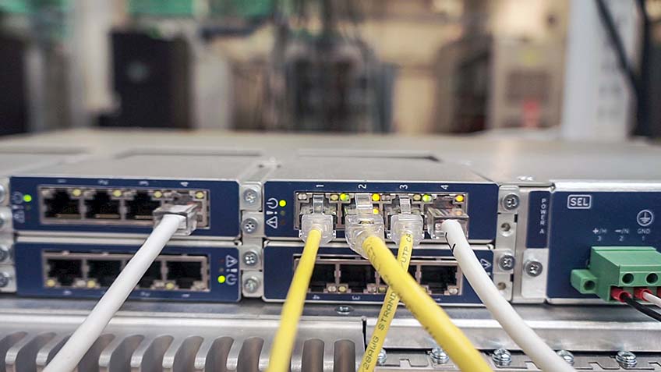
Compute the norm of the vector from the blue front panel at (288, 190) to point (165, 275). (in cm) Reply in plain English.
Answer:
Point (165, 275) lies at a distance from the blue front panel at (288, 190) of about 5.2cm.
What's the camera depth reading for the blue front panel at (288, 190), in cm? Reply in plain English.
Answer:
The blue front panel at (288, 190) is at a depth of 20.4cm.
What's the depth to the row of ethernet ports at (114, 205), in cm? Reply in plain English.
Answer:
From the lens, the row of ethernet ports at (114, 205) is about 21.4cm away.
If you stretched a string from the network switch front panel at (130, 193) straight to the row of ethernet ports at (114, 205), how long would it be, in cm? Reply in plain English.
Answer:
The segment joining the network switch front panel at (130, 193) and the row of ethernet ports at (114, 205) has a length of 1.1cm.
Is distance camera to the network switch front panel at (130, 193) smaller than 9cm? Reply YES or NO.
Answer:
NO
